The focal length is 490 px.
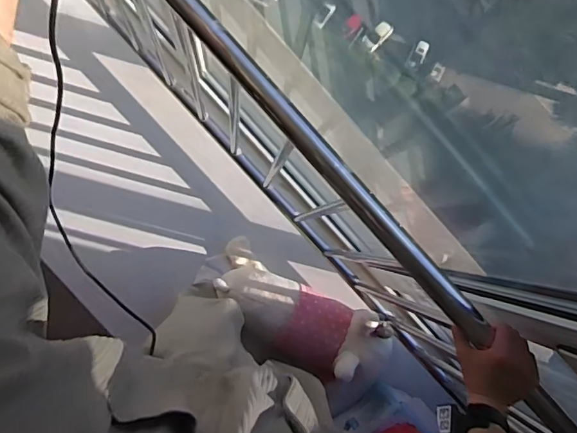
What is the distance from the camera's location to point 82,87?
4.572ft

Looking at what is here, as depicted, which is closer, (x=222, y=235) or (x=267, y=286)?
(x=267, y=286)

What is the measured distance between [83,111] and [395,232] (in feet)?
3.355

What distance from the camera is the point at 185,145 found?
1.411 m

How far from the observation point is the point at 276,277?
1.354m

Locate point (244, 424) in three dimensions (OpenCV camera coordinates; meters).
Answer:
(-0.030, 0.143, 0.333)

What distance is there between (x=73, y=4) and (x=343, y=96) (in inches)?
32.29

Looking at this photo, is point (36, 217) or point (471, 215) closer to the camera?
point (36, 217)

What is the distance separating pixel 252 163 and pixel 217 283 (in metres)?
0.355

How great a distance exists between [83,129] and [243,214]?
50.3 cm

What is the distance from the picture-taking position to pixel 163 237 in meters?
1.452

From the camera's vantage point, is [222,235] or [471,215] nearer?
[471,215]

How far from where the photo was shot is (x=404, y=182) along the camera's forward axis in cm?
145.7

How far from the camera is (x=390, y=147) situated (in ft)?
4.845

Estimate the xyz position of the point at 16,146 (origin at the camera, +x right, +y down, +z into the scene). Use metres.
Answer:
(-0.201, -0.052, 0.357)

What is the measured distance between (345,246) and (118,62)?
86.9 cm

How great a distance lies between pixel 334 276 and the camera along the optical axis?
1.450m

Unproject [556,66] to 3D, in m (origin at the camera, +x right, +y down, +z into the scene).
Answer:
(0.204, -0.114, 0.371)

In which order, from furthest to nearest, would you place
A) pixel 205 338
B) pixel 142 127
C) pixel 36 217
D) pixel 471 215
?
1. pixel 142 127
2. pixel 471 215
3. pixel 205 338
4. pixel 36 217

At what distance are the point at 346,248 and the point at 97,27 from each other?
3.163 feet

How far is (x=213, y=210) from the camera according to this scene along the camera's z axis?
1.469 m

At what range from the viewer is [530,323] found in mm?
678

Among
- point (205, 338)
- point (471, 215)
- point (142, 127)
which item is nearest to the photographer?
point (205, 338)
